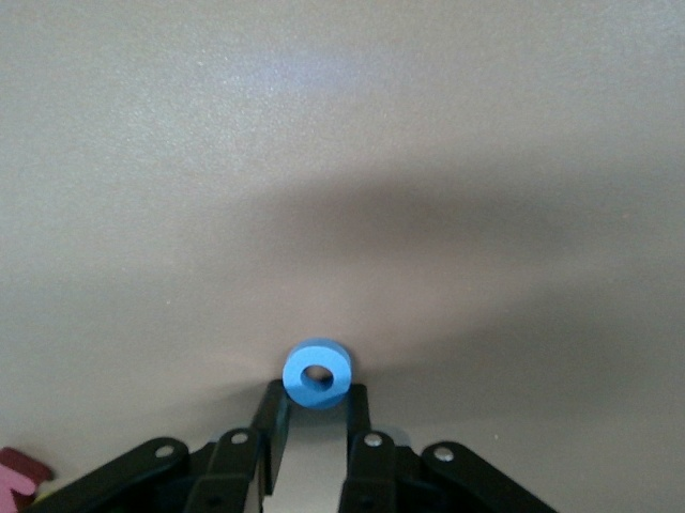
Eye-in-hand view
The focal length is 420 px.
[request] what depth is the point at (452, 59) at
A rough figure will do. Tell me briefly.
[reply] Around 0.13m.
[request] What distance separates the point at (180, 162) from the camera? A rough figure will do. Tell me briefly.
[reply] Its depth is about 0.14m.
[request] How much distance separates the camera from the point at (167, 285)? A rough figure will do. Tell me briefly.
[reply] I'd estimate 0.15m.
